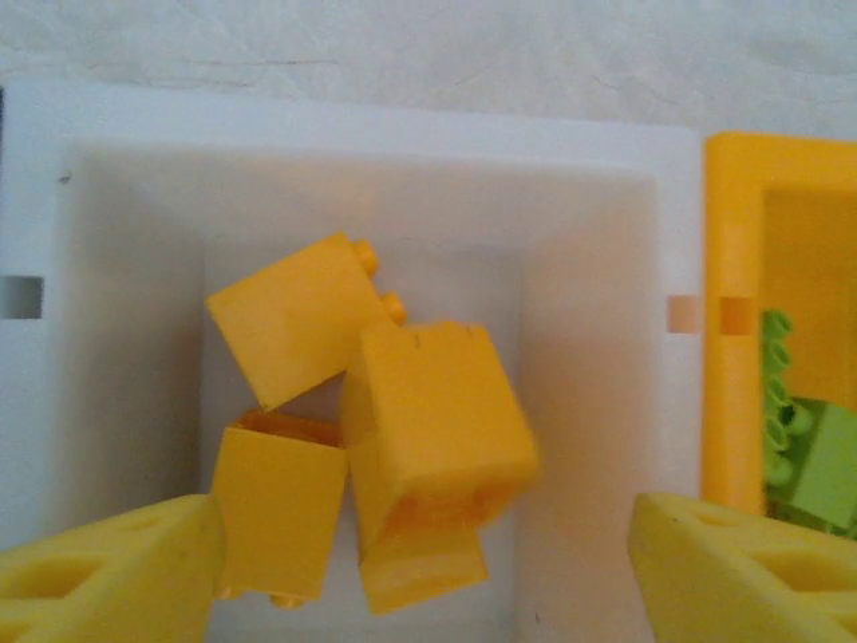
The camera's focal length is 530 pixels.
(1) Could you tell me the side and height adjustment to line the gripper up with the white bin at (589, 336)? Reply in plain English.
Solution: It needs 0.04 m right and 0.02 m up.
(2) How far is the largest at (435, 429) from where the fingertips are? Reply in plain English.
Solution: Estimated at 0.02 m.
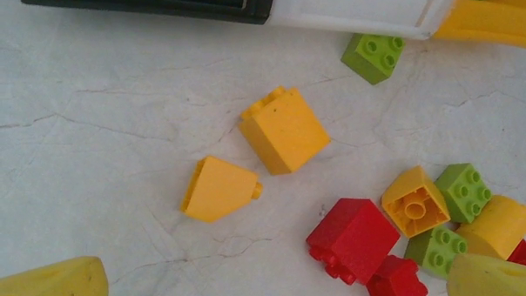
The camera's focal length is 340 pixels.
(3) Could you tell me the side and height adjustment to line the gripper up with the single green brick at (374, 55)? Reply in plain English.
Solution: It needs 0.07 m right and 0.03 m up.
